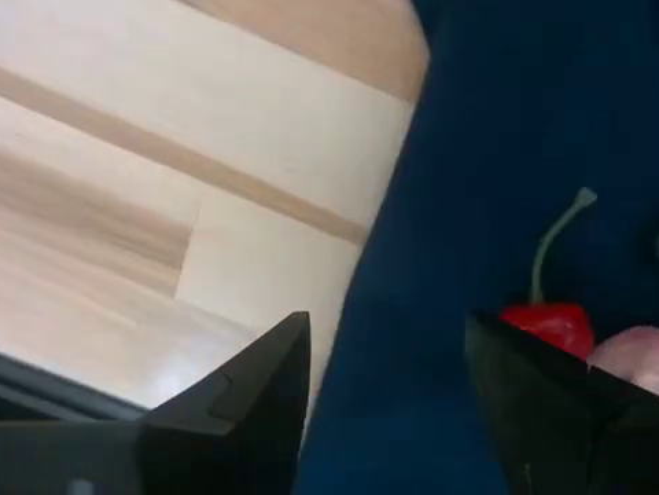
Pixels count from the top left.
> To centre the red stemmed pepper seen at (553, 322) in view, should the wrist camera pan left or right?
right
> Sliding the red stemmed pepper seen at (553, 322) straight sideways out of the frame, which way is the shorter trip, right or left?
right
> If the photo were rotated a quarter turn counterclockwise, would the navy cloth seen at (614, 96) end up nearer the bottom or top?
top
